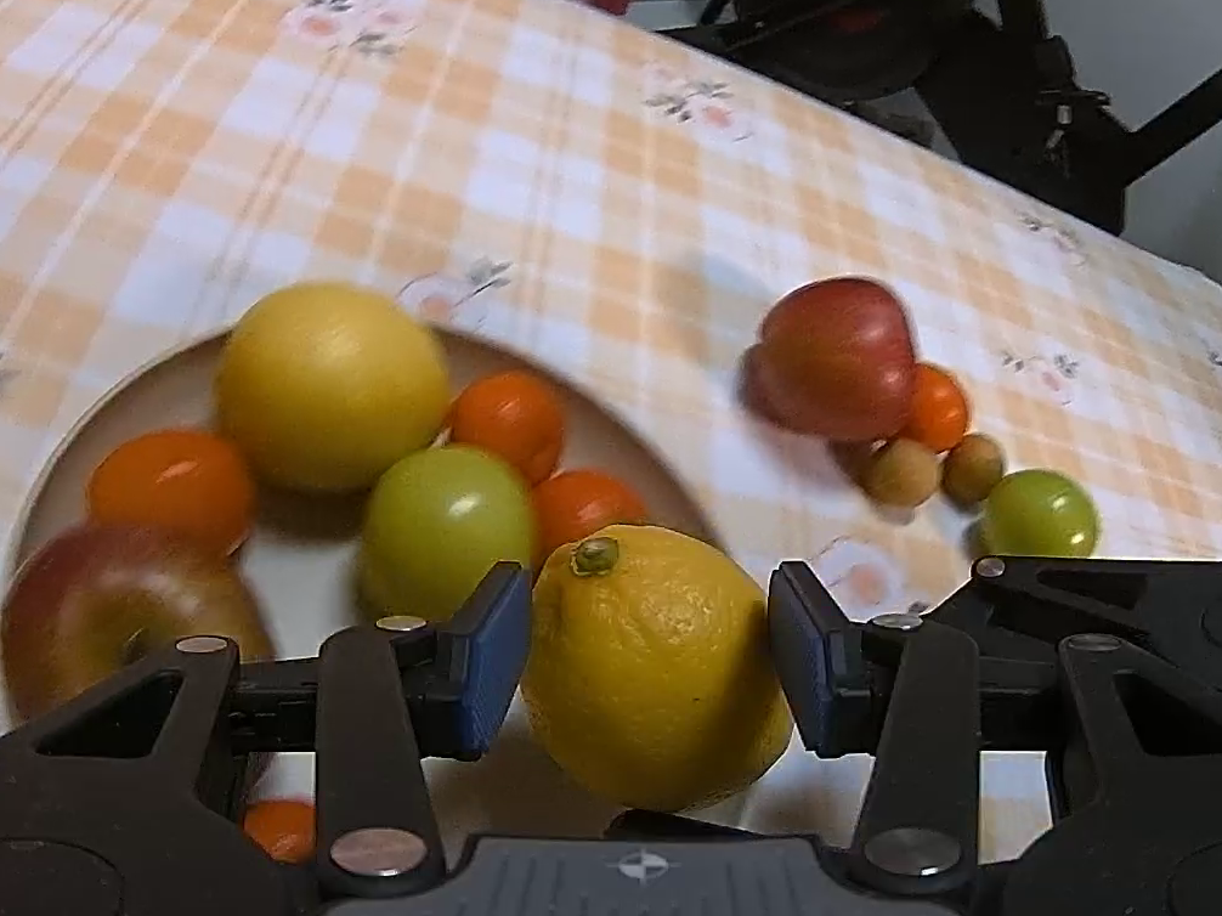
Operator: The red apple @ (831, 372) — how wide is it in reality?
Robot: 6.1 cm
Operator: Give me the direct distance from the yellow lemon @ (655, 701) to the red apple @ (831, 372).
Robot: 18.3 cm
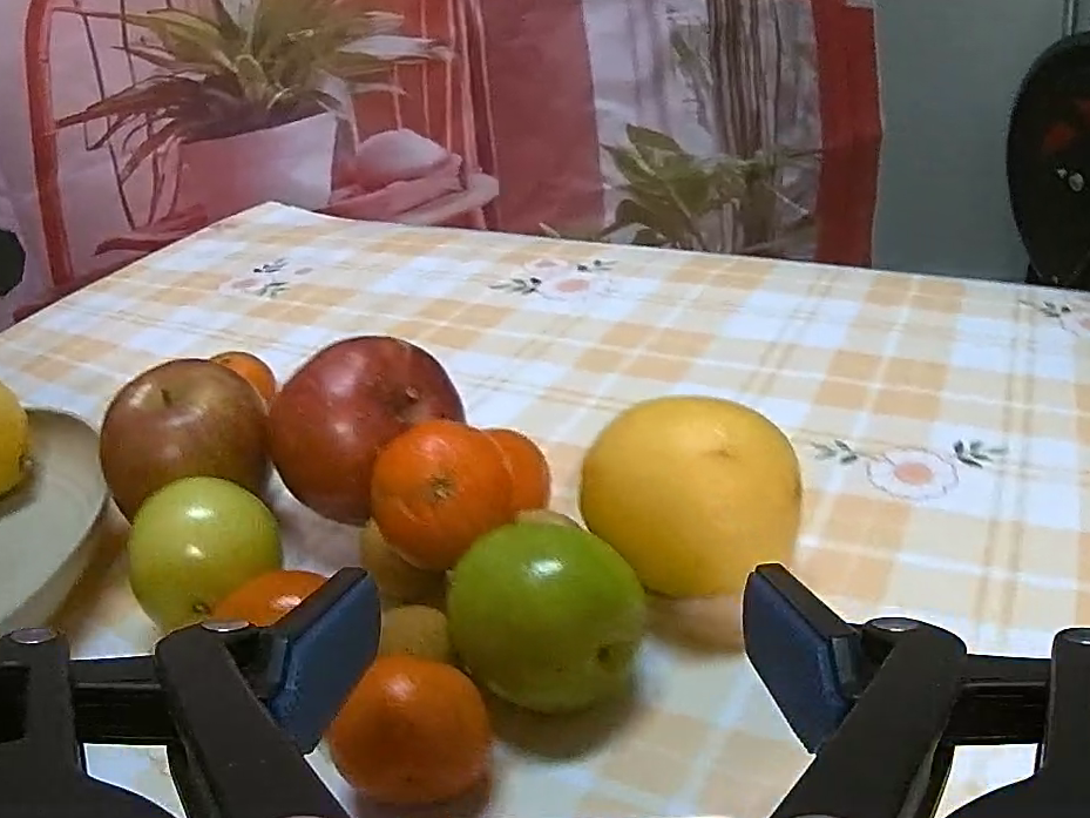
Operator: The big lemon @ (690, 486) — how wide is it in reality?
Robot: 5.8 cm
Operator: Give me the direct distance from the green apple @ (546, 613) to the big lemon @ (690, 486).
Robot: 4.8 cm
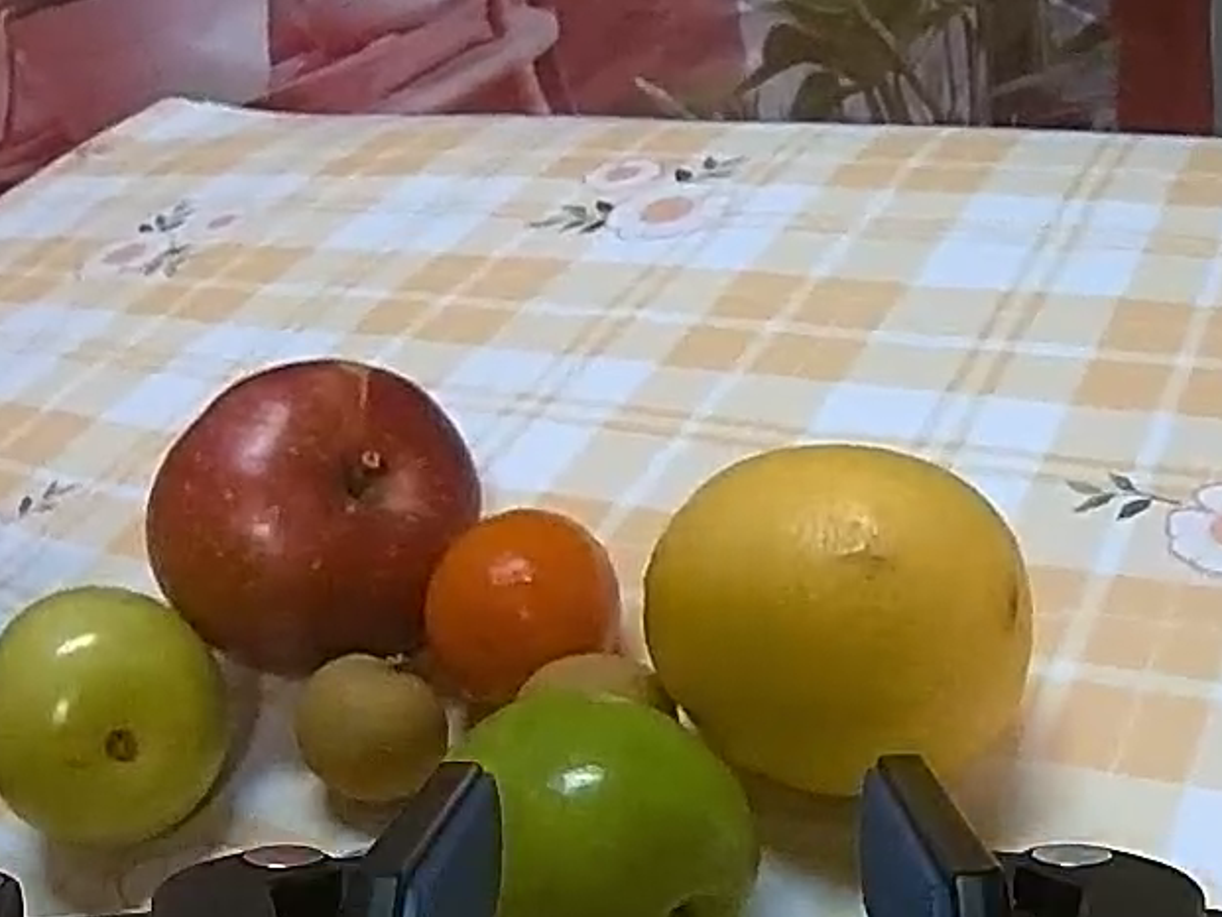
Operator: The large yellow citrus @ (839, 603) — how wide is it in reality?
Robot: 5.9 cm
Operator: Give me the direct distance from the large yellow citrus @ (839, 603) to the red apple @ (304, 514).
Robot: 10.4 cm
